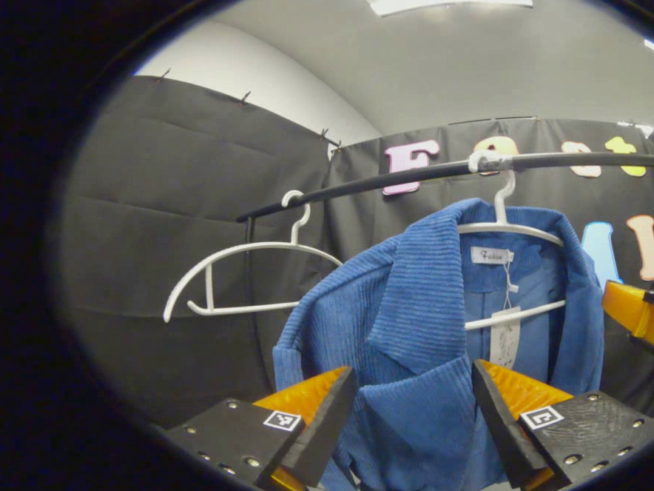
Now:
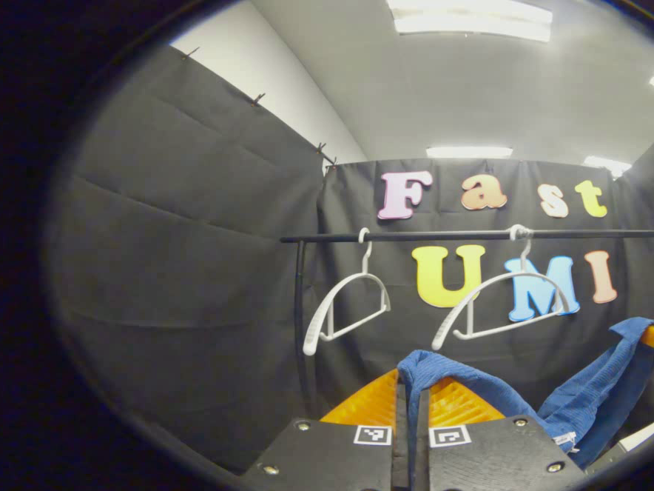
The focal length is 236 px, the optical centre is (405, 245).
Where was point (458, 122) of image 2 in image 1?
[473, 94]
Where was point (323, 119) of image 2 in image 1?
[333, 110]
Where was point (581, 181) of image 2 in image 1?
[610, 137]
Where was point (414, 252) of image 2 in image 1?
hidden
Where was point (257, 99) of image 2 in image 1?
[244, 98]
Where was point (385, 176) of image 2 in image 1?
[388, 151]
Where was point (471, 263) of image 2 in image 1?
hidden
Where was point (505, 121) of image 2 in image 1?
[522, 87]
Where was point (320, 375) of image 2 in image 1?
hidden
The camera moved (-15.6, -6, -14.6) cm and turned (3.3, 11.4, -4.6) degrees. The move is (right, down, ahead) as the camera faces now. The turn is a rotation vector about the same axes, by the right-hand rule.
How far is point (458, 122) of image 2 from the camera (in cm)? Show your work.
In image 1: (473, 94)
Lens distortion: too large to triangulate
Depth ≈ 236.0 cm
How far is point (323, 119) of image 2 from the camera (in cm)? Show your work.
In image 1: (333, 110)
Lens distortion: too large to triangulate
Depth ≈ 191.9 cm
